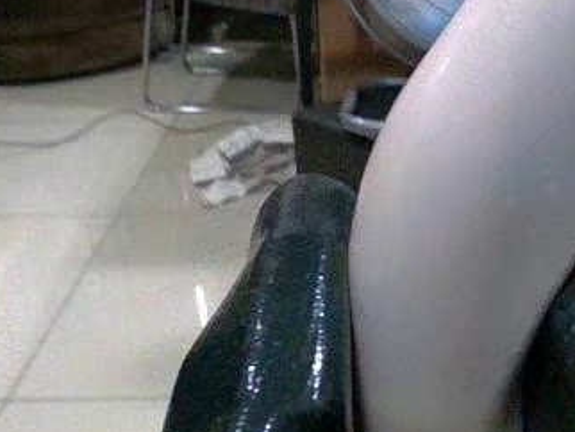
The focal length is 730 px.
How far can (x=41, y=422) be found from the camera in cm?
101.4

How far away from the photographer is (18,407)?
1.04m

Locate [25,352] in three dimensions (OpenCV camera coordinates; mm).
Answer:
(-384, 200, 1136)

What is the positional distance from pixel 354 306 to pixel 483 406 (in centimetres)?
1.6

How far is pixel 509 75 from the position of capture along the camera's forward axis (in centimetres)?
6.0

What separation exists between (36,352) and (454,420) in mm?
1144

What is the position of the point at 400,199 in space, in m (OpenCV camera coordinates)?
(0.011, -0.002, 0.067)

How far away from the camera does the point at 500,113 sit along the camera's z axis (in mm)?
60

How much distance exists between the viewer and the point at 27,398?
105.1 cm

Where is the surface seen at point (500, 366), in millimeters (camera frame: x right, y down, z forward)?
(21, 15, 69)

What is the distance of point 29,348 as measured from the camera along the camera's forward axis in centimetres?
114.3

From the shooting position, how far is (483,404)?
7.1 cm

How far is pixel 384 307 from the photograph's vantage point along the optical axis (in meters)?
0.07

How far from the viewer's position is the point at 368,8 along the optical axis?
3.051 ft
